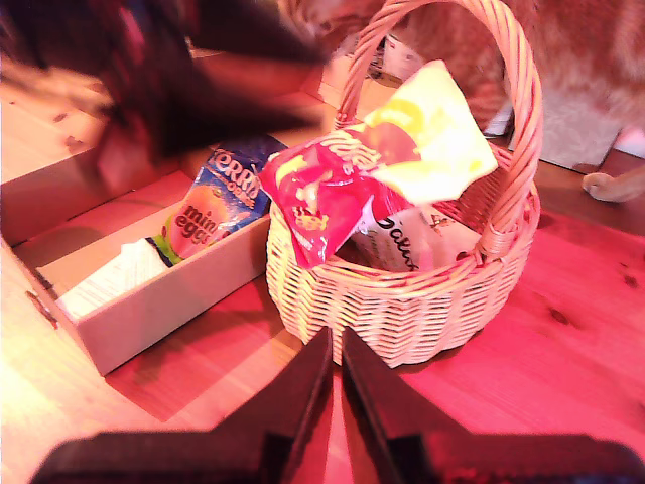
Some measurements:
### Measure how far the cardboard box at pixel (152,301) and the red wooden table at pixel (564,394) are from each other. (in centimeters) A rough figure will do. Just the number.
33

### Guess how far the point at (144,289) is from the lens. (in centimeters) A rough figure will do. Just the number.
33

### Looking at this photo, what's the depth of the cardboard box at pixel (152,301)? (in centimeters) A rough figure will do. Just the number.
35

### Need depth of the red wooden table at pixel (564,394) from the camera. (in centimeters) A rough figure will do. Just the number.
36

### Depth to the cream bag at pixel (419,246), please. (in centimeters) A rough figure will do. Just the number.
34

